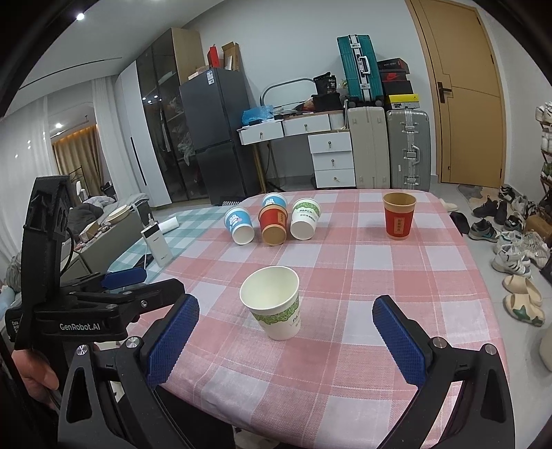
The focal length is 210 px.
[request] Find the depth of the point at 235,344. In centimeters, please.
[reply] The point at 235,344 sits about 27.9 centimeters away.
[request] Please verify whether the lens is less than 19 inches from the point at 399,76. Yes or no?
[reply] no
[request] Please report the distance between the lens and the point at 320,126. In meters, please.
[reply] 1.555 meters.
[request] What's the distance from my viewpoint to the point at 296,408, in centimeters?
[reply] 18.4 centimeters or so.
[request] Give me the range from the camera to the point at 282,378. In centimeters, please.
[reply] The point at 282,378 sits about 22.2 centimeters away.
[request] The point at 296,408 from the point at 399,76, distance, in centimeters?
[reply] Around 206.4 centimeters, point to point.
